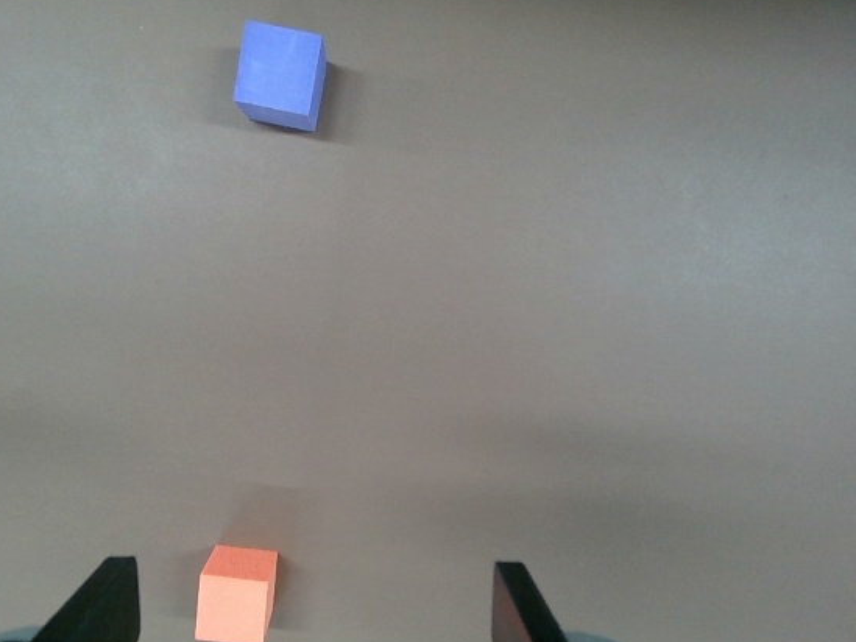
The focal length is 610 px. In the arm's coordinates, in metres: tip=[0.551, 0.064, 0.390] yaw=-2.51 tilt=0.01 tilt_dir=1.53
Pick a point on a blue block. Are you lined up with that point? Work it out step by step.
Blue block: pixel (282, 61)
Spot straight below the gripper: (348, 364)
Error right in the picture ≈ -0.045 m
Error up in the picture ≈ 0.243 m
Picture right, in the arm's axes = (cos(yaw), sin(yaw)) = (cos(-2.51), sin(-2.51)) = (-0.807, -0.590)
Picture up, in the arm's axes = (-sin(yaw), cos(yaw)) = (0.590, -0.807)
Move = error right * picture right + error up * picture up = -0.045 * (-0.807, -0.590) + 0.243 * (0.590, -0.807) = (0.180, -0.170) m
Target = tip + move = (0.551, 0.064) + (0.180, -0.170) = (0.731, -0.106) m
Length of the move = sqrt(0.180^2 + (-0.170)^2) = 0.248 m
Lined up (within 0.02 m)? 0.248 >= 0.02, so no
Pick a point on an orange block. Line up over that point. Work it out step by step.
Orange block: pixel (237, 575)
Spot straight below the gripper: (348, 364)
Error right in the picture ≈ -0.100 m
Error up in the picture ≈ -0.181 m
Picture right, in the arm's axes = (cos(yaw), sin(yaw)) = (cos(-2.51), sin(-2.51)) = (-0.807, -0.590)
Picture up, in the arm's axes = (-sin(yaw), cos(yaw)) = (0.590, -0.807)
Move = error right * picture right + error up * picture up = -0.100 * (-0.807, -0.590) + (-0.181) * (0.590, -0.807) = (-0.026, 0.205) m
Target = tip + move = (0.551, 0.064) + (-0.026, 0.205) = (0.525, 0.269) m
Length of the move = sqrt((-0.026)^2 + 0.205^2) = 0.207 m
Lined up already (within 0.02 m)? 0.207 >= 0.02, so no
